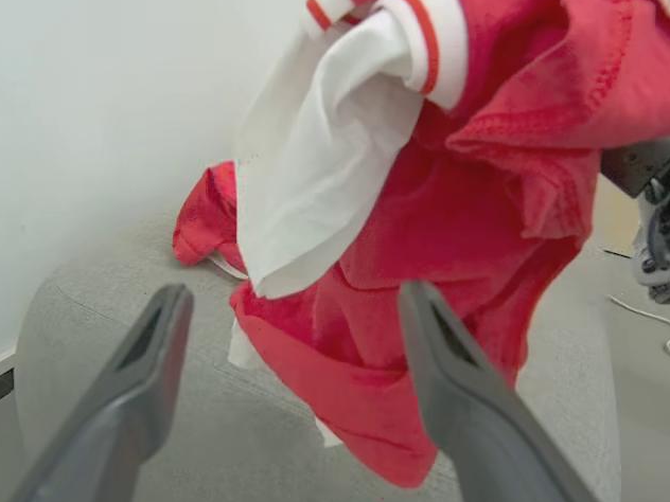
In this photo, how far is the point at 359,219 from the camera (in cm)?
18.8

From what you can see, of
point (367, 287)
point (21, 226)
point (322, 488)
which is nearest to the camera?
point (367, 287)

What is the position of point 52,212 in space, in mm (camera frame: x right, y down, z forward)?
(-418, -58, 727)

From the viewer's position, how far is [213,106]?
1.01 metres

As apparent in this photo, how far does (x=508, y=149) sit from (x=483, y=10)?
0.141ft

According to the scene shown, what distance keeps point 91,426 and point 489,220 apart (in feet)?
0.54

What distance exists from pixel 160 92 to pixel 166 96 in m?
0.02

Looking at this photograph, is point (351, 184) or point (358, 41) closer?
point (358, 41)

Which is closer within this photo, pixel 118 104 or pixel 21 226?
pixel 21 226

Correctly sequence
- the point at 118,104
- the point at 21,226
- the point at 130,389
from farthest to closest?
the point at 118,104, the point at 21,226, the point at 130,389

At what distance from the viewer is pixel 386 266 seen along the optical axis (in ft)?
0.68

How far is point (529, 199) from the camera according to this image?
0.592 ft

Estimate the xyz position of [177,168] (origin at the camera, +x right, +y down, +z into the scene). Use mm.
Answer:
(-303, -159, 976)

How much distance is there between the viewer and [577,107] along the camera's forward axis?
0.502 ft

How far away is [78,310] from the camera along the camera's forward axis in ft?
1.52

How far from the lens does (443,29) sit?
0.509 feet

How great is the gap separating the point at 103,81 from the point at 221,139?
35.1 cm

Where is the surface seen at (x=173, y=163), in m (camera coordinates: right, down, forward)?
(-0.306, -0.166, 0.957)

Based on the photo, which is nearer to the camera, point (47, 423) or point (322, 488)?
point (322, 488)

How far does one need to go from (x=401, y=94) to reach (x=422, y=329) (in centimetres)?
10.5

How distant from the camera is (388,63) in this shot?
0.16 meters

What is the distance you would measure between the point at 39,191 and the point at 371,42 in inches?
27.21

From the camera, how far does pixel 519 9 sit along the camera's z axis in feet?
0.53
